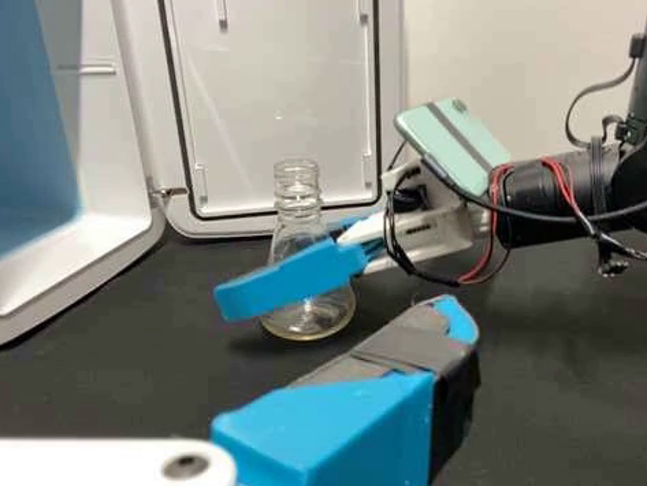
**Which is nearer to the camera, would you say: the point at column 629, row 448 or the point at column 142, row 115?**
point at column 629, row 448

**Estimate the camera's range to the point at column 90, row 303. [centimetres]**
55.6

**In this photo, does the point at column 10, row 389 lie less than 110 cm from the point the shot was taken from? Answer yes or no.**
Yes

